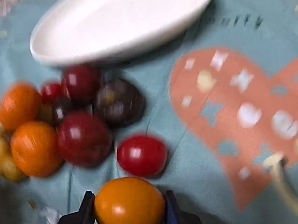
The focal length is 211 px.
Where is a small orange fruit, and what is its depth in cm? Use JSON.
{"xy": [129, 210], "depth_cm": 9.7}
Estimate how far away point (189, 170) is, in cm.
13.4
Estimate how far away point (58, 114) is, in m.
0.168
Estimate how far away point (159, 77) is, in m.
0.178
